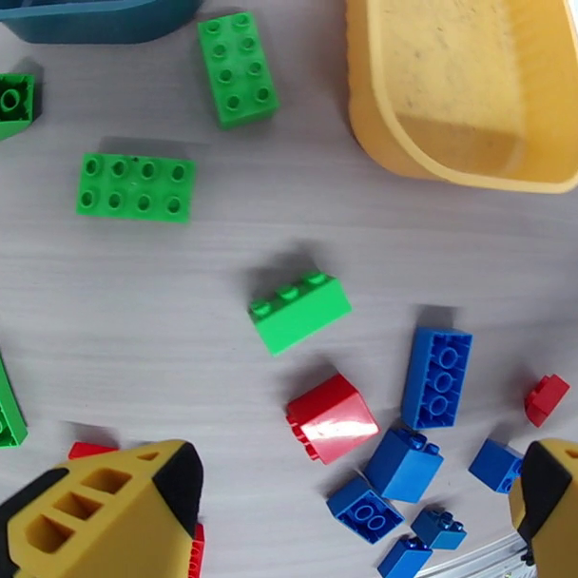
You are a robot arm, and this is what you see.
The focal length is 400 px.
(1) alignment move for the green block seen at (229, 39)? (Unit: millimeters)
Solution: left 67 millimeters, up 119 millimeters
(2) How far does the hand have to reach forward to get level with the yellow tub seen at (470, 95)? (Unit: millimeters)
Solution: about 224 millimeters
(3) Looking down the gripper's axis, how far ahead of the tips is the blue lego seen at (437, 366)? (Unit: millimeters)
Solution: about 137 millimeters
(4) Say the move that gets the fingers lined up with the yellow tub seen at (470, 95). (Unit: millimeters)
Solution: right 84 millimeters, up 85 millimeters
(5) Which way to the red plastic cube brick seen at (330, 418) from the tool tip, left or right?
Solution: left
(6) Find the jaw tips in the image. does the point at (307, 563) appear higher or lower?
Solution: lower
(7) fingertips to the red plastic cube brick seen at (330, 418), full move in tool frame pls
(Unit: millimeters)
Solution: left 12 millimeters, down 77 millimeters, forward 92 millimeters
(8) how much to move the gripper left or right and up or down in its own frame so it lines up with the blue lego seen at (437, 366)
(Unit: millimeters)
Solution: right 55 millimeters, down 78 millimeters
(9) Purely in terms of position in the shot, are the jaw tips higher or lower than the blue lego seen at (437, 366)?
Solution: lower
